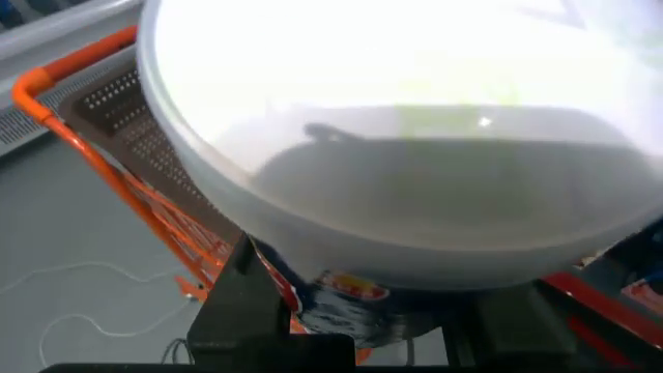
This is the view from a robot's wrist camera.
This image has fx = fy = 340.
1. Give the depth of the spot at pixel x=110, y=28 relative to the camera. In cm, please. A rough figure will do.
The camera is 130 centimetres from the spot at pixel x=110, y=28.
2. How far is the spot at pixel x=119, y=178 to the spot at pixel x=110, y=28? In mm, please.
About 1148 millimetres.
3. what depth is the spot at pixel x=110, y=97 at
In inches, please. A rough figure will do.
Estimated at 21 inches.
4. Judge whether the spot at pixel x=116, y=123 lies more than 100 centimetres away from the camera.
nope
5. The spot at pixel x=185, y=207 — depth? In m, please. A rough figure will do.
Its depth is about 0.45 metres.
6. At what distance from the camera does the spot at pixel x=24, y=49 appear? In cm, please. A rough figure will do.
The camera is 116 centimetres from the spot at pixel x=24, y=49.
